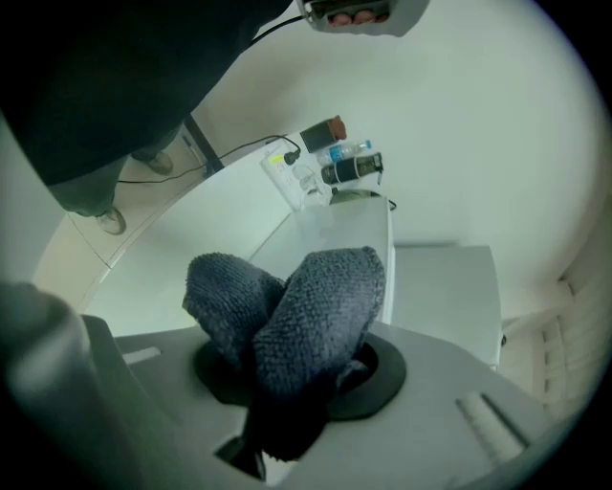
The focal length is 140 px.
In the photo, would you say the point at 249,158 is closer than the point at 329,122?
Yes

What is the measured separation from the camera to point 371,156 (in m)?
0.473

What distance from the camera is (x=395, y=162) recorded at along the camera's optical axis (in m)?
0.495

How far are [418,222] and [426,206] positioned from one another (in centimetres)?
10.0

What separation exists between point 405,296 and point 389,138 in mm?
643

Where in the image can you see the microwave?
[446,286]

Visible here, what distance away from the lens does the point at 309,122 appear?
50.2 centimetres

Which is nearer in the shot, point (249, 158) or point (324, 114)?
point (249, 158)

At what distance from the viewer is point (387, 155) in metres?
0.491

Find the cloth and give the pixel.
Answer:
(307, 307)

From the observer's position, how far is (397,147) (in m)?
0.454

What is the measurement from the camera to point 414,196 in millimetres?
553

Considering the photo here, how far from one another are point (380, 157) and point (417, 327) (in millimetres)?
664

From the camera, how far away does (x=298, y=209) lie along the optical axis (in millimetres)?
429

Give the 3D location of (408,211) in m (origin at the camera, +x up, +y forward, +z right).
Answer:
(0.141, 0.614, 0.506)

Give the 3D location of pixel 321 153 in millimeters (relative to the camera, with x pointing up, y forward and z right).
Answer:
(358, 539, 67)

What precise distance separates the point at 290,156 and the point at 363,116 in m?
0.341

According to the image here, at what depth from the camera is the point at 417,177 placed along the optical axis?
494 mm
